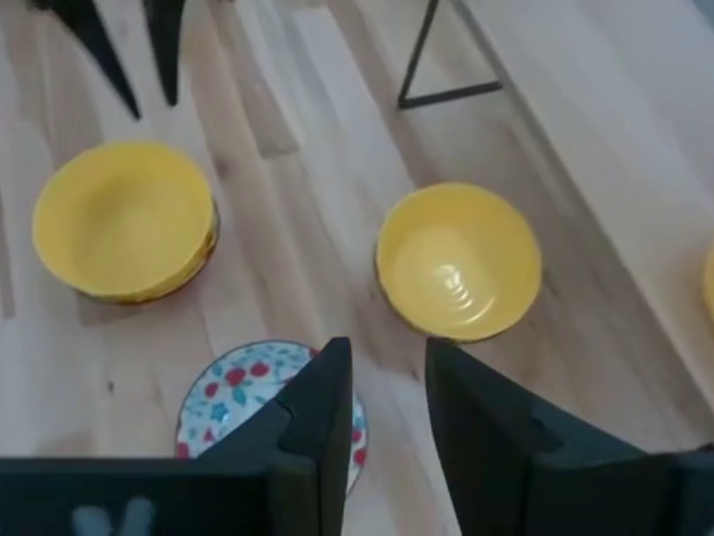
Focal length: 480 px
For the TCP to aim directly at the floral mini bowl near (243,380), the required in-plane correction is 8.2cm left and 13.8cm down.
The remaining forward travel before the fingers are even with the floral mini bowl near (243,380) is 19.7cm.
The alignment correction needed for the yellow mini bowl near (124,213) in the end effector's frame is 18.2cm left and 3.5cm down.
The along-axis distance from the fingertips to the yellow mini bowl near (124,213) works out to 27.1cm.
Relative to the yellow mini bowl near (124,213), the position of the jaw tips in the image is lower.
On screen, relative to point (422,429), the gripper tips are higher.
